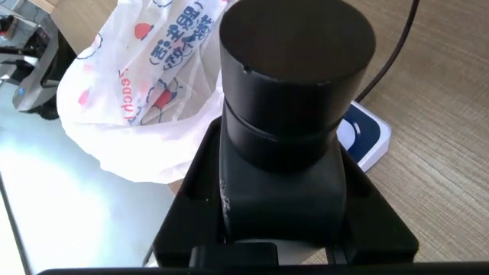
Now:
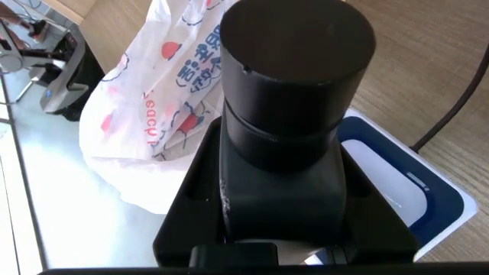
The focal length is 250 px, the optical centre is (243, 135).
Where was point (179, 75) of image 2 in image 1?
[153, 54]
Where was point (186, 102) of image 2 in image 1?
[160, 79]
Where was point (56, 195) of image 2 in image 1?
[35, 197]
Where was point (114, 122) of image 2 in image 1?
[91, 97]
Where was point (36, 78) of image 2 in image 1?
[6, 76]
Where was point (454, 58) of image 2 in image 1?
[387, 25]
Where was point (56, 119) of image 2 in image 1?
[31, 118]
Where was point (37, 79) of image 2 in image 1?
[8, 77]
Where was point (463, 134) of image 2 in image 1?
[394, 87]
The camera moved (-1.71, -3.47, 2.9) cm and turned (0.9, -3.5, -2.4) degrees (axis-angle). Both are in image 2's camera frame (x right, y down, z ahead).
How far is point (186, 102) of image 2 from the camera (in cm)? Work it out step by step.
Same point in image 1: (160, 79)
Lens distortion: small
Without the rotation = (160, 79) rotated by (-0.9, 3.5, 2.4) degrees = (179, 81)
Shift in y = 81 − 102 = -21 px
Pixels from centre = 81 − 135 = -54 px
Depth = (focal length × move down − pixels from centre × move ahead) / shift = (250 × (-3.47) − (-54) × 2.9) / (-21) = (-867.5 − (-156.6)) / (-21) = -710.9 / (-21) = 33.9 cm
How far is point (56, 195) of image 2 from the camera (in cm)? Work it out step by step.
Same point in image 1: (35, 197)
Lens distortion: small
Without the rotation = (35, 197) rotated by (-0.9, 3.5, 2.4) degrees = (57, 190)
Shift in y = 190 − 195 = -5 px, too small to triangulate
Depth ≈ 170.5 cm
